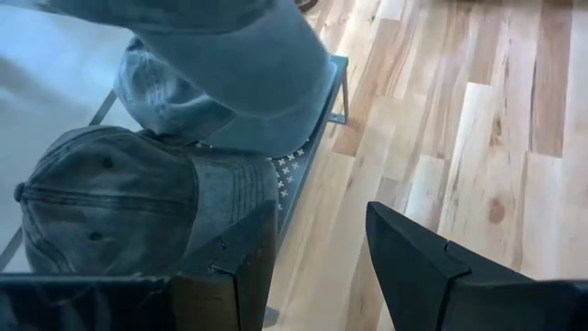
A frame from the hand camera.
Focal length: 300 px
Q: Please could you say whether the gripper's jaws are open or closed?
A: Open, with a gap between them
Q: How far in front of the end effector tip, along its axis, is the dark grey cap at (100, 192)? Tell me briefly.
A: 129 mm in the pointing direction.
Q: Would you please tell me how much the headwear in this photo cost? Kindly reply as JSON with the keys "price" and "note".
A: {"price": null, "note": "The photo doesn't show what it cost, so I can't tell."}
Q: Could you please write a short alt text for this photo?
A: Faded caps seen past the dark jaws of a gripper, beside a wooden floor.
Q: To center the gripper on the dark grey cap at (100, 192), go left or right? Tell me briefly.
A: My answer: left.
